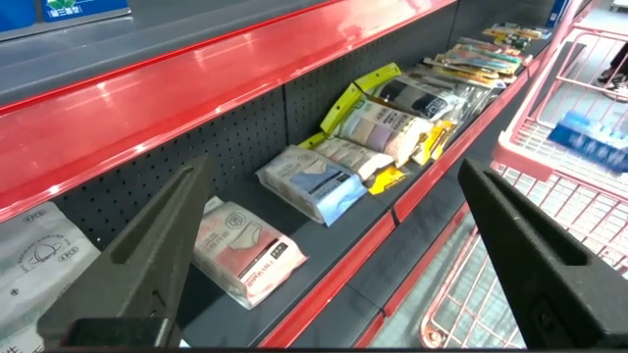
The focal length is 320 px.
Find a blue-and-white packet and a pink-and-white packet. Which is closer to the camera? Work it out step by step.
Blue-and-white packet: at (316, 181), depth ≈ 62.1 cm
Pink-and-white packet: at (245, 252), depth ≈ 51.2 cm
Compare the depths: 51.2 < 62.1
Answer: pink-and-white packet
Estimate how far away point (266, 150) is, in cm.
73.3
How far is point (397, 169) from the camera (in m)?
0.70
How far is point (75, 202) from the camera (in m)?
0.51
